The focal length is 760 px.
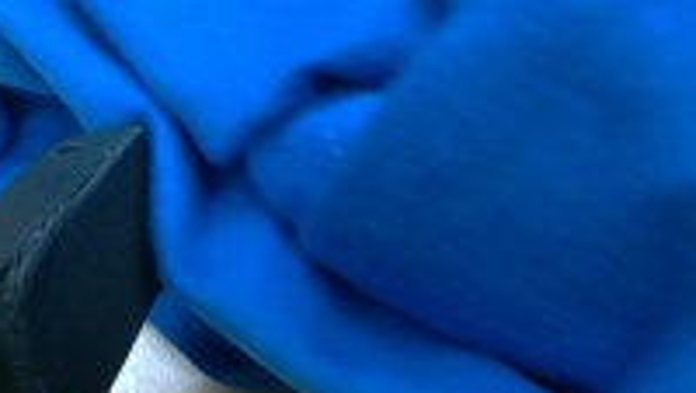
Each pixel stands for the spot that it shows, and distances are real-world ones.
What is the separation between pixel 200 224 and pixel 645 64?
4.8cm

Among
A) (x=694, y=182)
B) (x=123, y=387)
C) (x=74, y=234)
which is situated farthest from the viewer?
(x=123, y=387)

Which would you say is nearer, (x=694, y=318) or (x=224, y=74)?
(x=694, y=318)

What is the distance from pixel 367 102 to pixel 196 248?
0.02 m

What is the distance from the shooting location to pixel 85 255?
0.07m

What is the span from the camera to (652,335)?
2.19 inches

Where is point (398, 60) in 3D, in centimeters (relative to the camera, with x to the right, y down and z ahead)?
(0.5, -1.3, 7.3)

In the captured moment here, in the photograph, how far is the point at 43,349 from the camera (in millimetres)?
69

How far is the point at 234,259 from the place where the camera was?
0.252 feet

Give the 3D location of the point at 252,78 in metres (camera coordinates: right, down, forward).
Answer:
(-0.010, -0.012, 0.077)

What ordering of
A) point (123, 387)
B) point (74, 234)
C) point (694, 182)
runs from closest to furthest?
point (694, 182) → point (74, 234) → point (123, 387)

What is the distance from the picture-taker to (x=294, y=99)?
76 millimetres

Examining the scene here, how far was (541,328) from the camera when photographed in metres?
0.06

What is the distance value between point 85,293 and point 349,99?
0.106 feet

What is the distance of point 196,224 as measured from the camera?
0.08 metres

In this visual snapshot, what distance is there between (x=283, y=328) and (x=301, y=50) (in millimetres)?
28

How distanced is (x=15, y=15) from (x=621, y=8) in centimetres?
7.1

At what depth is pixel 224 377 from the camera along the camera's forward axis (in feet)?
0.36

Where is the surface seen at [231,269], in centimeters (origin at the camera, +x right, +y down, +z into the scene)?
(-1.2, 0.7, 7.6)

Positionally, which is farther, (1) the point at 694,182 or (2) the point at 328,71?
(2) the point at 328,71

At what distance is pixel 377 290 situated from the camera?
69mm

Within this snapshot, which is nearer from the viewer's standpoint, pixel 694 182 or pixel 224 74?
pixel 694 182

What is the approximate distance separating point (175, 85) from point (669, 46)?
50 mm
